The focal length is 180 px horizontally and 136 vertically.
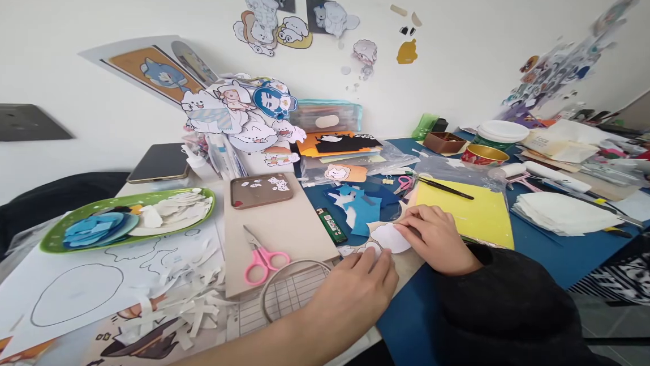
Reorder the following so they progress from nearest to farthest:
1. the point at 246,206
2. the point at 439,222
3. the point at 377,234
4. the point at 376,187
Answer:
the point at 439,222 → the point at 377,234 → the point at 246,206 → the point at 376,187

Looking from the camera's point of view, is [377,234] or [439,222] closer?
[439,222]

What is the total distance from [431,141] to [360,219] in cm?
49.9

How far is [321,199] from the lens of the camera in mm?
354

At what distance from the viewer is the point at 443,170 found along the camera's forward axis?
1.457 feet

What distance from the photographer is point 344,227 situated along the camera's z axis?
296 mm

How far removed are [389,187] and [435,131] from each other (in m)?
0.475

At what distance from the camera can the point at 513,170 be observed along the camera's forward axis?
424mm

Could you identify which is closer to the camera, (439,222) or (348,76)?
(439,222)

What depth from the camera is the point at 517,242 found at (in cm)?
29.9

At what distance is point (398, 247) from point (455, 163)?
14.57 inches

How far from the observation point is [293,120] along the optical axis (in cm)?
44.6

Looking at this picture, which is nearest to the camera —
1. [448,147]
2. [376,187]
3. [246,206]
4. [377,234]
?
[377,234]

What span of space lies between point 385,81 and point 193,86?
1.487 ft

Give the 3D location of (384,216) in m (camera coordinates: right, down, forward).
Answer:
(0.111, 0.083, 0.327)

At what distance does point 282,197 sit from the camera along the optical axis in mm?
345

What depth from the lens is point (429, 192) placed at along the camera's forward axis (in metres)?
0.325

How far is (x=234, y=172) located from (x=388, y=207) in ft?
1.066

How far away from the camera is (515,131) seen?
47.1 centimetres

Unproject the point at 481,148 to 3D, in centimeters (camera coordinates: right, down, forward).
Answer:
(49.3, -14.6, 50.1)

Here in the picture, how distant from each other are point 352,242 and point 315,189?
0.528 feet

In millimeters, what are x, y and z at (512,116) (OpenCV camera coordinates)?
(999, -472, 811)

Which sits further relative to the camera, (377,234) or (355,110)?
(355,110)
